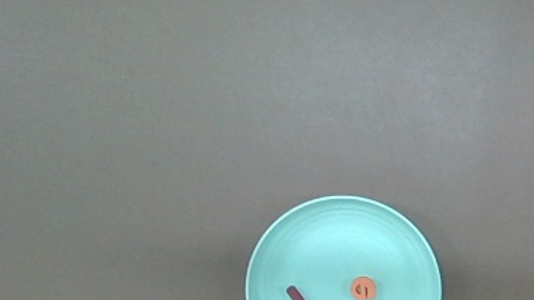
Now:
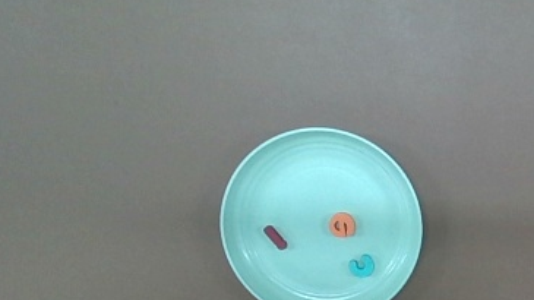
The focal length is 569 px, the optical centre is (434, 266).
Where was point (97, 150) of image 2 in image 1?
[130, 206]
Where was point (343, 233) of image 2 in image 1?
[363, 296]
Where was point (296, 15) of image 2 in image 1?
[332, 90]
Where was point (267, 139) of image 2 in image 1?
[296, 204]
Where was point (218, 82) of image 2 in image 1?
[254, 148]
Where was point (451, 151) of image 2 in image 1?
[471, 223]
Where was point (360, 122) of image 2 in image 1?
[387, 191]
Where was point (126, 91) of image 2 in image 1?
[164, 153]
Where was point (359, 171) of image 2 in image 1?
[382, 238]
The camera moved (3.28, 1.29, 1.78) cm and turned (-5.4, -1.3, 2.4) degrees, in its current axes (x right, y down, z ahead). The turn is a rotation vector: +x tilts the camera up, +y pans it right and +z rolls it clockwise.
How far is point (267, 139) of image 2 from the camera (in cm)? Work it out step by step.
In image 1: (296, 204)
Lens distortion: small
Corrected for the turn = (296, 204) rotated by (5.4, 1.3, -2.4) degrees = (304, 155)
Parallax in x = 304 - 267 = 37 px
Pixels from centre = 304 - 434 = -130 px
Depth = (focal length * move right - pixels from centre * move ahead) / parallax = (569 * 3.28 - (-130) * 1.78) / 37 = (1866.32 - (-231.4)) / 37 = 2097.72 / 37 = 56.7 cm
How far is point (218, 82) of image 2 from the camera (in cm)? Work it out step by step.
In image 1: (254, 148)
Lens distortion: small
Corrected for the turn = (254, 148) rotated by (5.4, 1.3, -2.4) degrees = (258, 99)
Parallax in x = 258 - 218 = 40 px
Pixels from centre = 258 - 434 = -176 px
Depth = (focal length * move right - pixels from centre * move ahead) / parallax = (569 * 3.28 - (-176) * 1.78) / 40 = (1866.32 - (-313.28)) / 40 = 2179.6 / 40 = 54.5 cm
